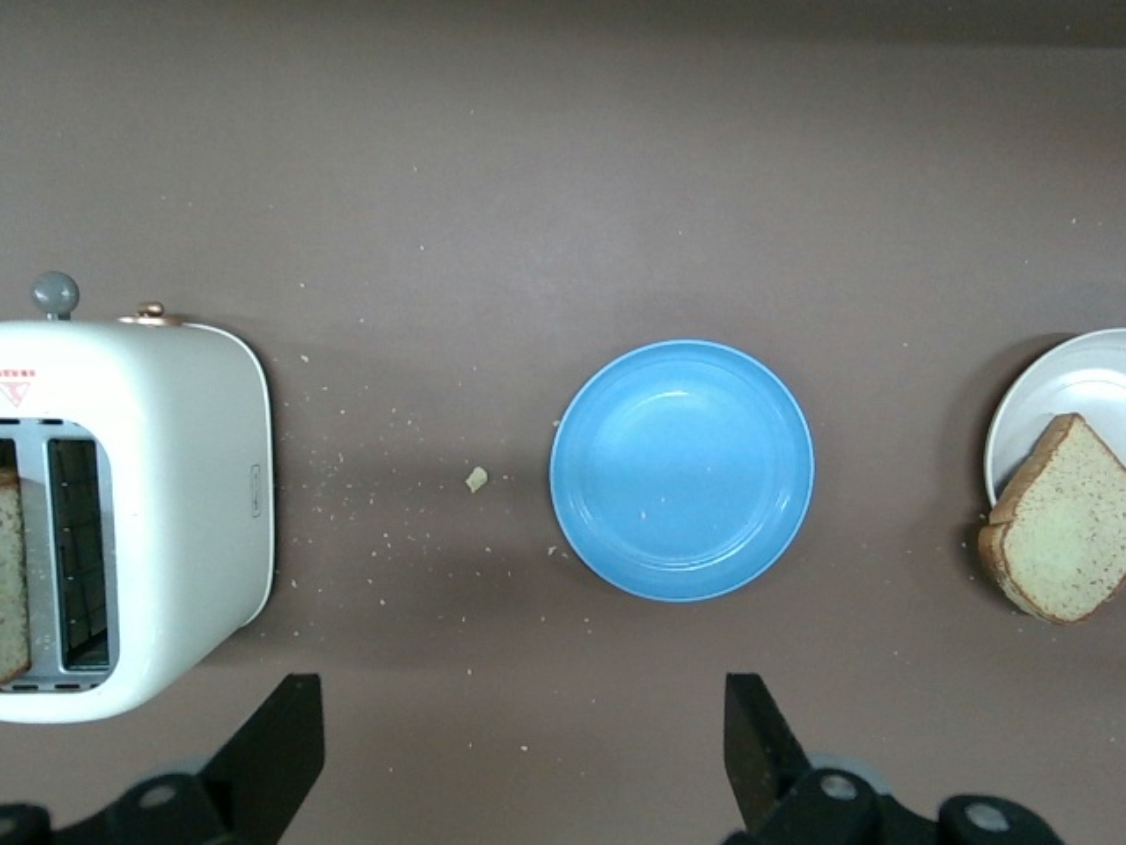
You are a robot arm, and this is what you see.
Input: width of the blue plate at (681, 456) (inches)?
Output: roughly 7.8 inches
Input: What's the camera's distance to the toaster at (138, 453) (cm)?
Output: Its depth is about 35.8 centimetres.
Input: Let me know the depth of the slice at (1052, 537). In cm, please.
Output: Close to 49.8 centimetres.
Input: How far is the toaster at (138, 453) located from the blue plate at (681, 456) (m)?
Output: Straight line: 0.356 metres.
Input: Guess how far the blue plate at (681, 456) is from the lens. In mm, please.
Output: About 524 millimetres from the camera.
